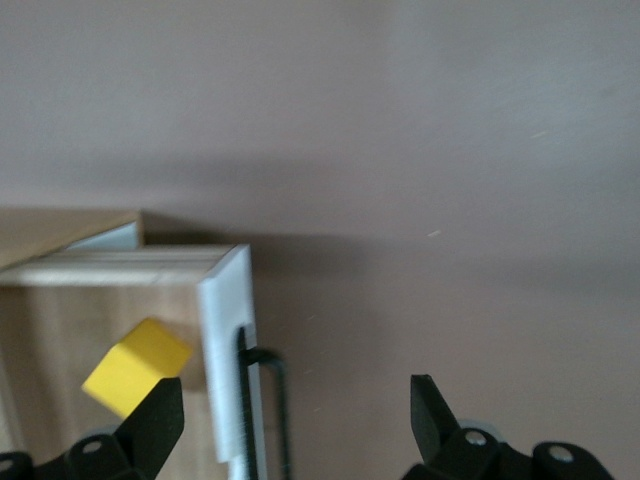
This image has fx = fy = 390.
**distance from camera to the block, in centimetres? Reply in plain English.**
The estimated depth of the block from the camera is 29.3 cm.

**Give the pixel coordinates of a panel.**
x=225, y=331

**Point to a handle, then give the depth in centimetres.**
x=279, y=399, 30.1 cm

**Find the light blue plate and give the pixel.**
I don't see a light blue plate.

